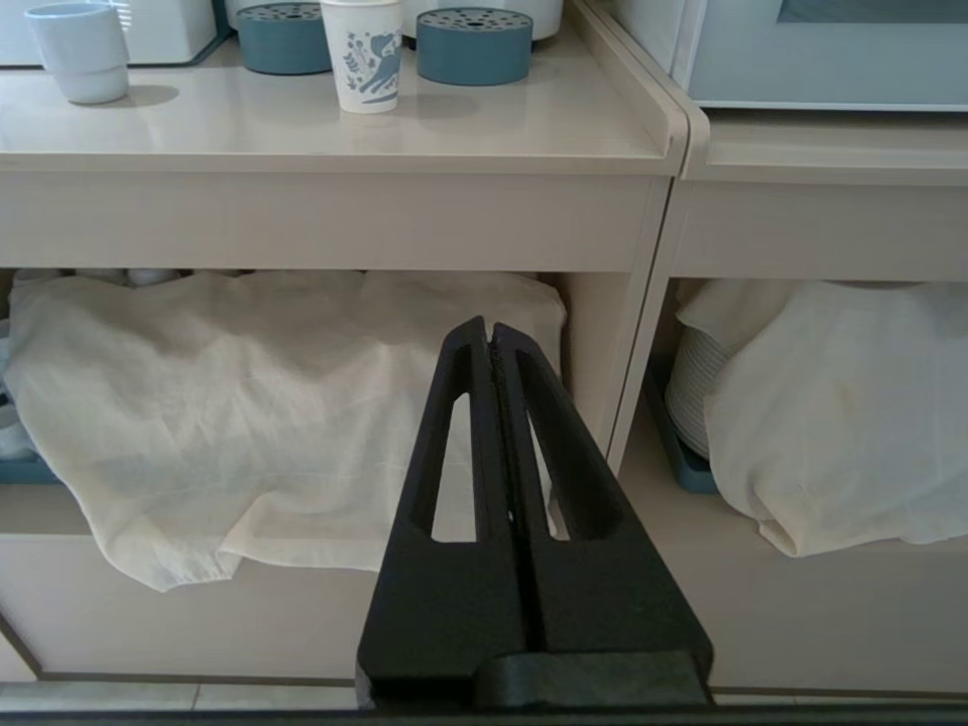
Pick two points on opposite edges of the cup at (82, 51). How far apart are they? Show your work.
True size ≈ 7.3 cm
Opposite edges: (42, 61), (125, 41)
Size in pixels = √((125 − 42)² + (61 − 41)²) = 85 px
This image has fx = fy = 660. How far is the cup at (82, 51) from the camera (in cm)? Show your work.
Depth = focal length × true size / size in pixels = 660 × 7.3 / 85 = 56.7 cm
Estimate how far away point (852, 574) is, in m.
0.844
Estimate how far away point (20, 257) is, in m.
0.571
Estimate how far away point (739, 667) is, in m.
0.998
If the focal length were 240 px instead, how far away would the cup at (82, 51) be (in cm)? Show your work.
Depth = focal length × true size / size in pixels = 240 × 7.3 / 85 = 20.6 cm
